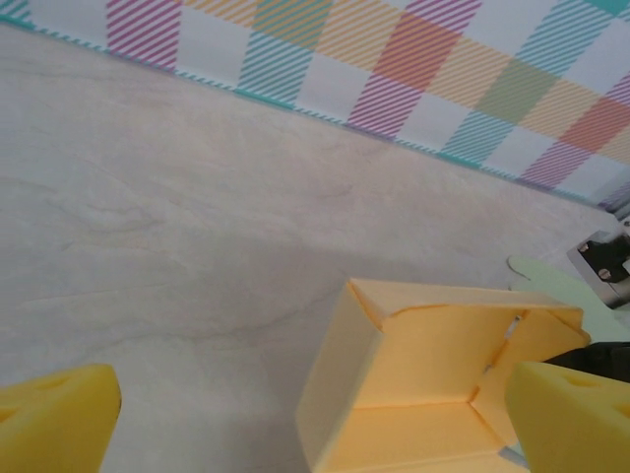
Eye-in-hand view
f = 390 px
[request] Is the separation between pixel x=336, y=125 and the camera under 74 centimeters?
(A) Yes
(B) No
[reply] (A)
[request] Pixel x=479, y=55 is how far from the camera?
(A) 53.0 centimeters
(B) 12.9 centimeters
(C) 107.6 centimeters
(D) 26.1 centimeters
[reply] (A)
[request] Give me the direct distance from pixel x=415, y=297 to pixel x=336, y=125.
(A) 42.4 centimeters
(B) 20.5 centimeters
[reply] (A)
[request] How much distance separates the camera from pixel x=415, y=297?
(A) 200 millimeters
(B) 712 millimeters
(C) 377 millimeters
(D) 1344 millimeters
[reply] (A)
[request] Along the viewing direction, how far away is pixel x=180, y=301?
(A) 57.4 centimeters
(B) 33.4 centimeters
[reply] (B)
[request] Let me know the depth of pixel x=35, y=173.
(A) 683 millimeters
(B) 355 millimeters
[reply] (B)
